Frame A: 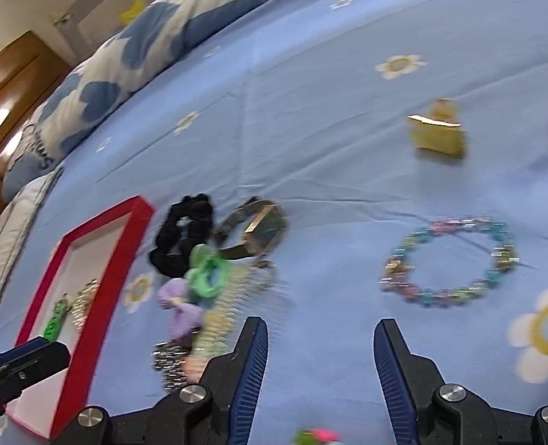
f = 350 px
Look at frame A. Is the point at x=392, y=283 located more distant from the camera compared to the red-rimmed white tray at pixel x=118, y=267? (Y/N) N
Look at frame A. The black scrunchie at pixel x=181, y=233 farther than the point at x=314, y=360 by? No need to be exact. Close to 14 centimeters.
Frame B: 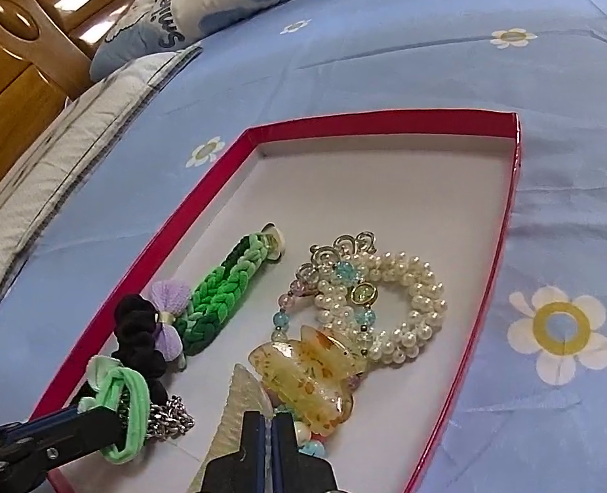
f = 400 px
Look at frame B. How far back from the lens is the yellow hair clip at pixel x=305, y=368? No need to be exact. The depth is 14 centimeters.
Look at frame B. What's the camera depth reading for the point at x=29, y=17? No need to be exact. It's 79 centimeters away.
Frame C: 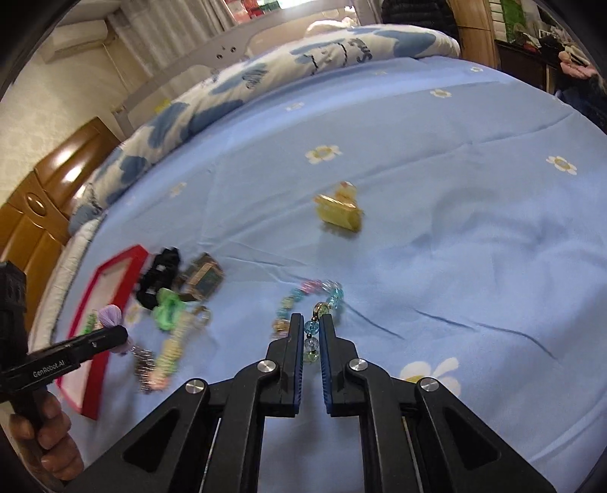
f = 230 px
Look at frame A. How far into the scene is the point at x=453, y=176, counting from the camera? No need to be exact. 20 centimeters or so.
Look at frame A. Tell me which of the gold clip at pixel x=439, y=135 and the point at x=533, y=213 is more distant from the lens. That's the gold clip at pixel x=439, y=135.
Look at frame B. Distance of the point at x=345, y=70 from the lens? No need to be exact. Roughly 38 centimeters from the viewpoint.
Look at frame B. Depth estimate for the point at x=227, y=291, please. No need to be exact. The point at x=227, y=291 sits about 22 centimeters away.
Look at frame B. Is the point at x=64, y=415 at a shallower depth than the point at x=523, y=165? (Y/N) Y
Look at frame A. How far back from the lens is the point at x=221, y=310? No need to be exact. The point at x=221, y=310 sits about 23 centimeters away.
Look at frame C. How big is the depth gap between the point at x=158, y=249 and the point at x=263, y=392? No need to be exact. Roughly 25 centimeters farther from the camera.
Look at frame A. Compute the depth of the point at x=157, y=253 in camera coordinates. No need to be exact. Maybe 28 centimeters.
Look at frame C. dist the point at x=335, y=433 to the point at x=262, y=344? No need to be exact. ~8 centimeters
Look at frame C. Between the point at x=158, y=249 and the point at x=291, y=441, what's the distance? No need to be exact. Straight line: 33 centimeters.
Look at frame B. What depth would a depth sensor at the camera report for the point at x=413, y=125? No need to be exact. That's 25 centimeters.
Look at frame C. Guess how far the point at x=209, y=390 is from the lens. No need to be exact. I'd say 7 centimeters.
